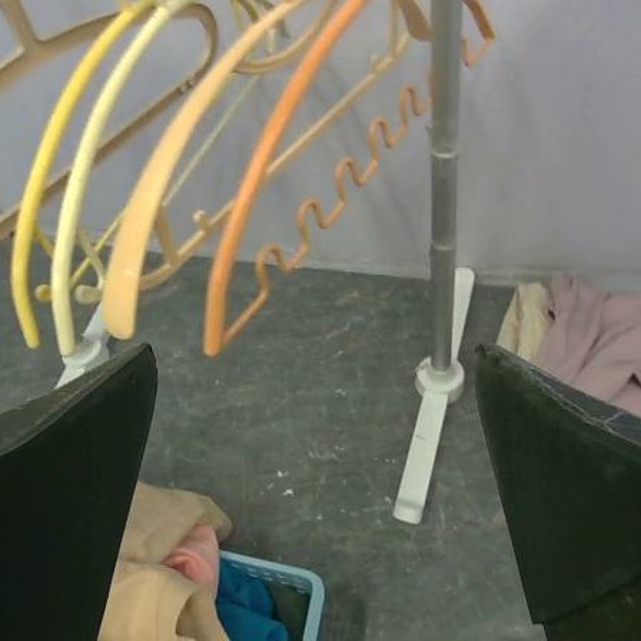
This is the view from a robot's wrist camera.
hmm, the fabric at pixel (156, 604)... left of my hand or right? Return JSON.
Answer:
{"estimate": "left"}
